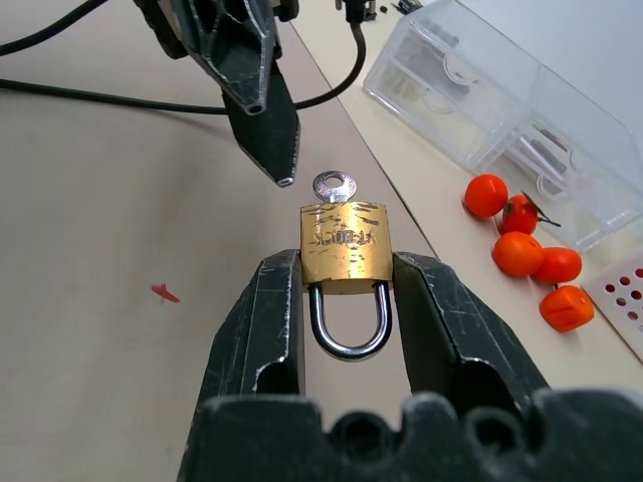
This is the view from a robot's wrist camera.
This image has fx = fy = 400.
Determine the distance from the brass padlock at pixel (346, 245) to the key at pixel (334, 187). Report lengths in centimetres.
It comes to 2.4 cm.

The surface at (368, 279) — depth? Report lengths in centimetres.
The camera is 10.2 cm from the surface at (368, 279).

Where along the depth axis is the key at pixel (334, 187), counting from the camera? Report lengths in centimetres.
It's about 12.0 cm away.

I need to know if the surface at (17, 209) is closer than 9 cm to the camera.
nope

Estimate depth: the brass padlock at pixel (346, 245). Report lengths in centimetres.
Estimated at 10.4 cm.

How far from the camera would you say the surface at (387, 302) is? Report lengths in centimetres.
Its depth is about 10.4 cm.

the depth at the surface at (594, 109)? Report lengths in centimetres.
About 51.9 cm from the camera.

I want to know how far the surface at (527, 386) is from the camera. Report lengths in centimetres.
That's 6.2 cm.

